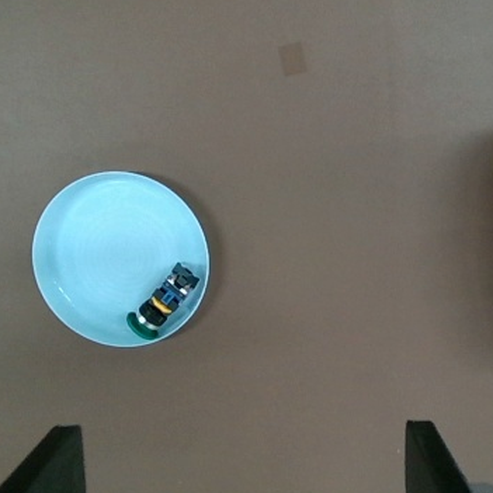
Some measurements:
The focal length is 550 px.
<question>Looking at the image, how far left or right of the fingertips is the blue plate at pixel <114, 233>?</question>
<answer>16.6 centimeters left.</answer>
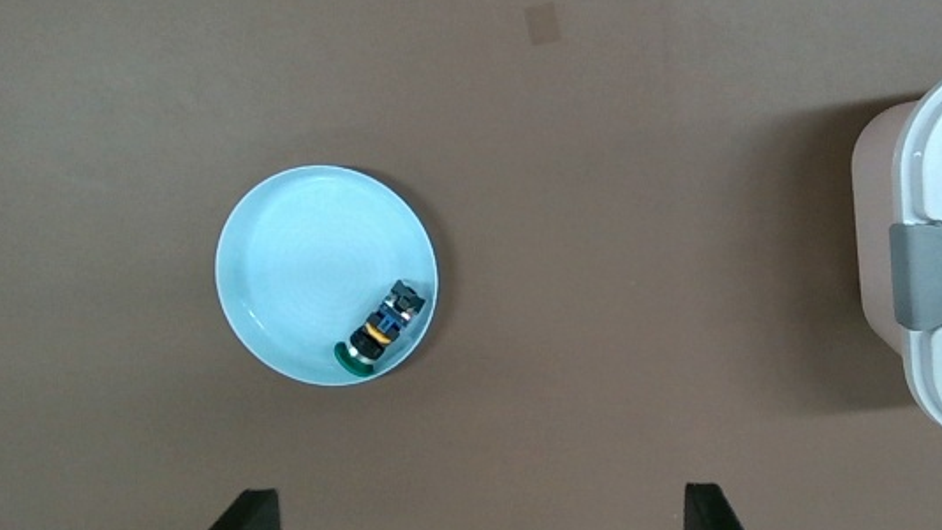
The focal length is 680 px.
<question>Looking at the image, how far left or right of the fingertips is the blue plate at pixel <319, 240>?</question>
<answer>16.6 centimeters left.</answer>
